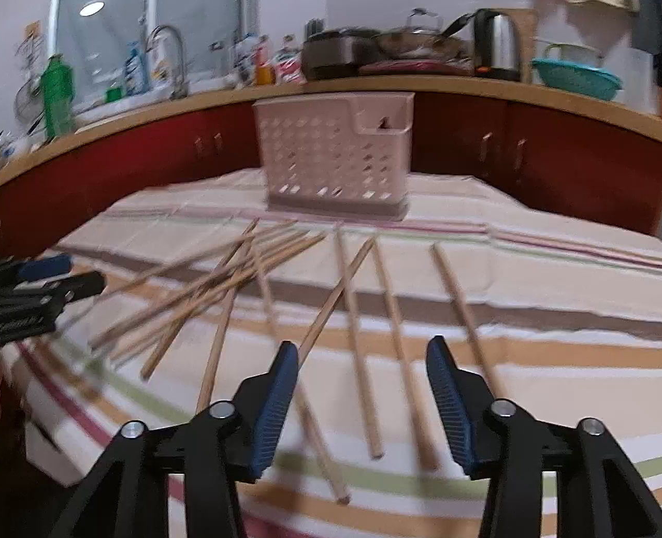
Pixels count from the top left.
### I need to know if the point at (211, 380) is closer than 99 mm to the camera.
no

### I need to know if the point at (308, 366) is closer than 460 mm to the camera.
yes

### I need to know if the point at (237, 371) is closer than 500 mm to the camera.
yes

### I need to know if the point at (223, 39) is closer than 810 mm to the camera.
no

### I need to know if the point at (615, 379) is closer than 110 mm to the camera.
no

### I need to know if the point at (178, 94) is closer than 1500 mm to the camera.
yes

